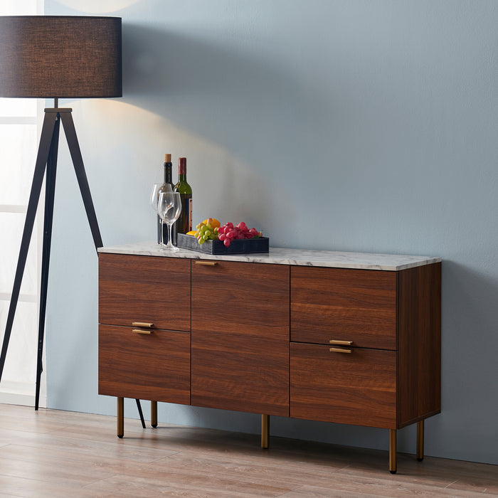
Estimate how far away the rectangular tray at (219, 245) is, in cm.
561.3
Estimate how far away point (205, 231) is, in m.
5.63
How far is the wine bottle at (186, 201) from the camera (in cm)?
599.2
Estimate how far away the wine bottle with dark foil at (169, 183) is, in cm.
597.6
